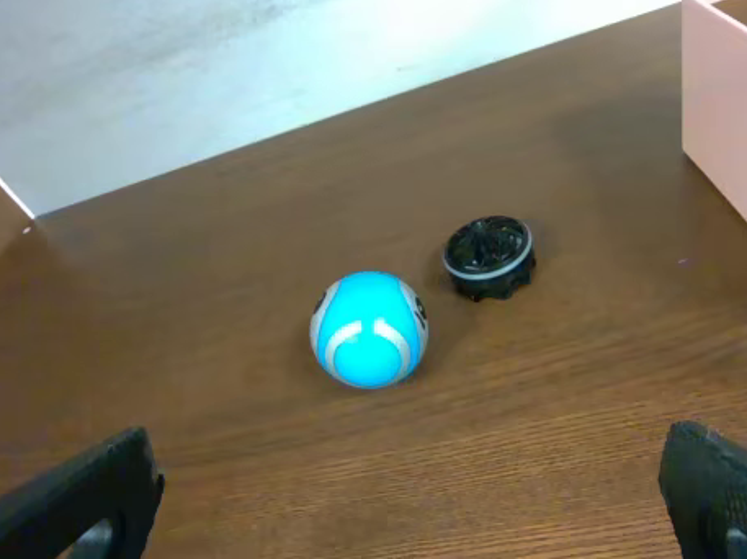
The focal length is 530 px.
fingertips → the blue ball @ (368, 330): 16 centimetres
